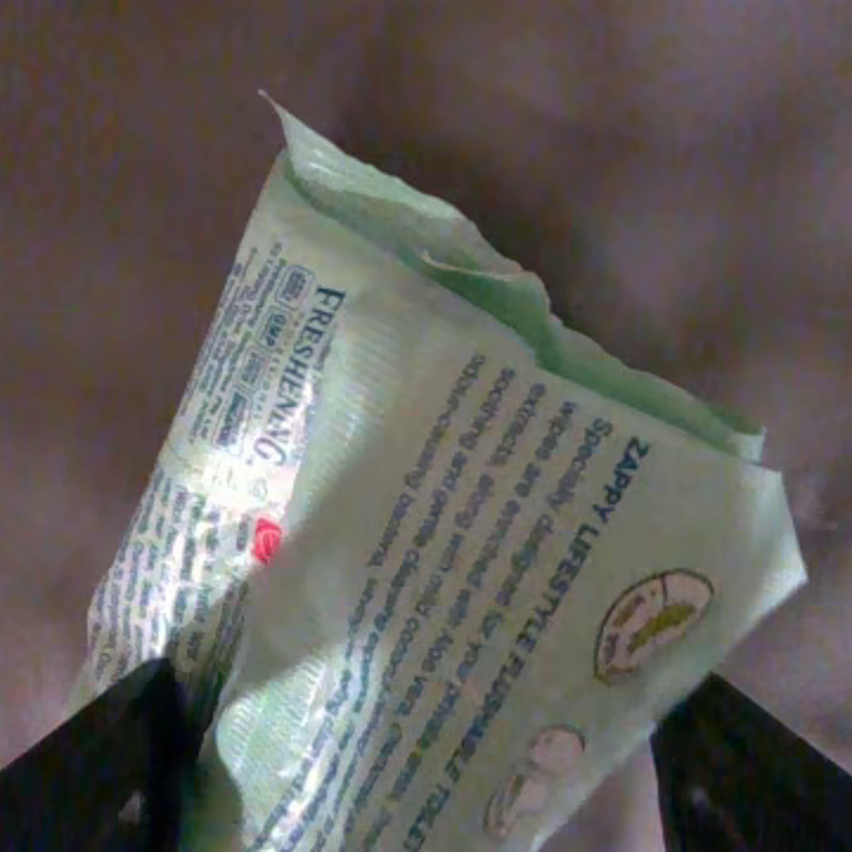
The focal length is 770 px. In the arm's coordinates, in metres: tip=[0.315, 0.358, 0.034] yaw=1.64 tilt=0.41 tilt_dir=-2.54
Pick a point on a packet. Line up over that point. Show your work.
Packet: pixel (519, 507)
Where the gripper would land: (415, 698)
Gap right in the picture: about 0.014 m
Gap up in the picture: about 0.029 m
Picture right, in the arm's axes = (cos(yaw), sin(yaw)) = (cos(1.64), sin(1.64)) = (-0.069, 0.998)
Picture up, in the arm's axes = (-sin(yaw), cos(yaw)) = (-0.998, -0.069)
Move = gap right * picture right + gap up * picture up = 0.014 * (-0.069, 0.998) + 0.029 * (-0.998, -0.069) = (-0.030, 0.012) m
Goal = tip + move = (0.315, 0.358) + (-0.030, 0.012) = (0.285, 0.370) m
Distance to move = sqrt((-0.030)^2 + 0.012^2) = 0.032 m
Lined up already (within 0.02 m)? 0.032 >= 0.02, so no
